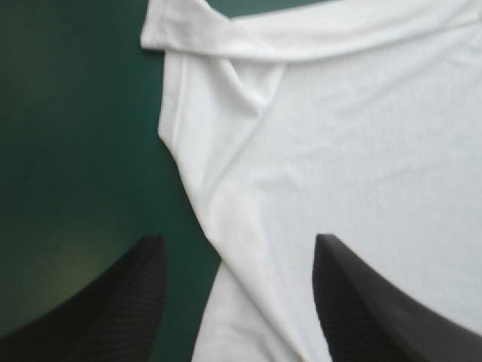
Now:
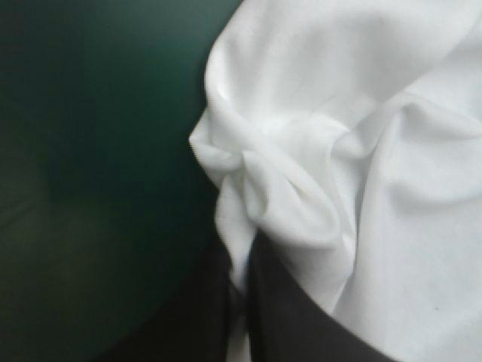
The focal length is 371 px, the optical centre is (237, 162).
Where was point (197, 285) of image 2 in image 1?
on the gripper
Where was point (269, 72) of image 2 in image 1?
[337, 85]
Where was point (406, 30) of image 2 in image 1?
[391, 79]
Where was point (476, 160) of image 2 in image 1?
[424, 139]
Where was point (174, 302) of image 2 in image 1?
on the gripper
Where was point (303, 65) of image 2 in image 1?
[350, 85]
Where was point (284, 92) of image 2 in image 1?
[341, 94]
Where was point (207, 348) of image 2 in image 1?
on the gripper
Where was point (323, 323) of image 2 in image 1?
on the gripper
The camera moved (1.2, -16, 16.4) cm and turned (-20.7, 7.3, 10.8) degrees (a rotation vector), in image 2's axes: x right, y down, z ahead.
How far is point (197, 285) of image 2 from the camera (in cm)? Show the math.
Same point in image 1: it moves with the camera, so can't triangulate
Depth by eye ≈ 8.6 cm
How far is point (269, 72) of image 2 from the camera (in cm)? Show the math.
Same point in image 1: (337, 85)
Lens distortion: small
With the camera's turn undone = (337, 85) rotated by (20.7, -7.3, -10.8) degrees = (268, -85)
Parallax in y = -85 - 72 = -157 px
Pixels from centre = -85 - 162 = -247 px
Depth = (focal length · move down - pixels from centre · move ahead) / parallax = (371 · (-16) - (-247) · 16.4) / (-157) = (-5936 - (-4050.8)) / (-157) = -1885.2 / (-157) = 12.0 cm
